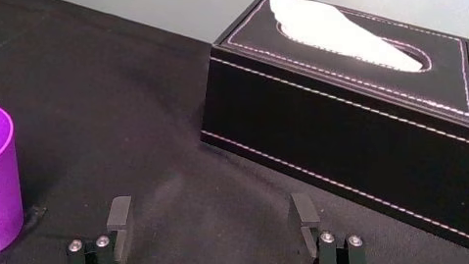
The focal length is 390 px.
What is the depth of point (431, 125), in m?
0.231
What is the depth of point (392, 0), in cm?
58.8
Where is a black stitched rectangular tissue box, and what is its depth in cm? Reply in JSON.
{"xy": [395, 137], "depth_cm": 24.6}
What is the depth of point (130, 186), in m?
0.289
